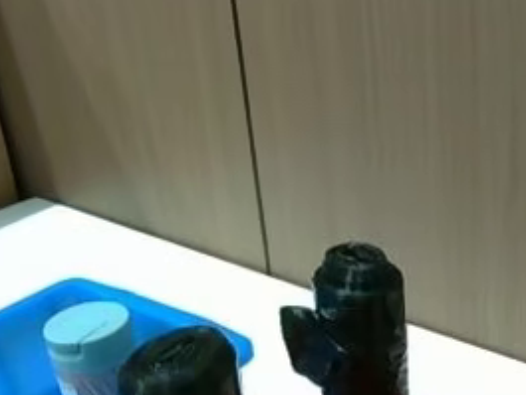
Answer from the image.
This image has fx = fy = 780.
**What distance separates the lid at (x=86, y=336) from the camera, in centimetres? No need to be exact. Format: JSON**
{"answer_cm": 44}

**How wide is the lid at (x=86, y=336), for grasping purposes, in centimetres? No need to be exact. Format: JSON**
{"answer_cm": 5}

